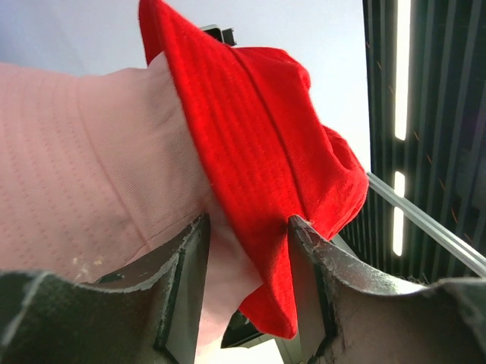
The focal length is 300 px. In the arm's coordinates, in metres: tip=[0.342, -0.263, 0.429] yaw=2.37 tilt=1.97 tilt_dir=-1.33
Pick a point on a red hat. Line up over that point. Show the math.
Red hat: pixel (258, 152)
Going straight down, the gripper lands at: (248, 220)
Error right in the picture ≈ -0.027 m (measured parallel to the ground, though from here the point appears right of the landing spot)
Error up in the picture ≈ -0.012 m (measured parallel to the ground, though from here the point appears above the landing spot)
Picture right, in the arm's axes = (cos(yaw), sin(yaw)) = (cos(2.37), sin(2.37)) = (-0.717, 0.697)
Picture up, in the arm's axes = (-sin(yaw), cos(yaw)) = (-0.697, -0.717)
Move = error right × picture right + error up × picture up = -0.027 × (-0.717, 0.697) + (-0.012) × (-0.697, -0.717) = (0.028, -0.010) m
Goal = tip + move = (0.342, -0.263) + (0.028, -0.010) = (0.370, -0.273) m
Distance to move = √(0.028² + (-0.010)²) = 0.030 m
Lined up already (within 0.02 m)? 0.030 ≥ 0.02, so no
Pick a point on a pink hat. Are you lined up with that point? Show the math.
Pink hat: pixel (91, 167)
Going straight down, the gripper lands at: (248, 220)
Error right in the picture ≈ -0.050 m
Error up in the picture ≈ -0.026 m (measured parallel to the ground, though from here the point appears above the landing spot)
Picture right, in the arm's axes = (cos(yaw), sin(yaw)) = (cos(2.37), sin(2.37)) = (-0.717, 0.697)
Picture up, in the arm's axes = (-sin(yaw), cos(yaw)) = (-0.697, -0.717)
Move = error right × picture right + error up × picture up = -0.050 × (-0.717, 0.697) + (-0.026) × (-0.697, -0.717) = (0.054, -0.016) m
Goal = tip + move = (0.342, -0.263) + (0.054, -0.016) = (0.396, -0.279) m
Distance to move = √(0.054² + (-0.016)²) = 0.056 m
Lined up (within 0.02 m)? 0.056 ≥ 0.02, so no
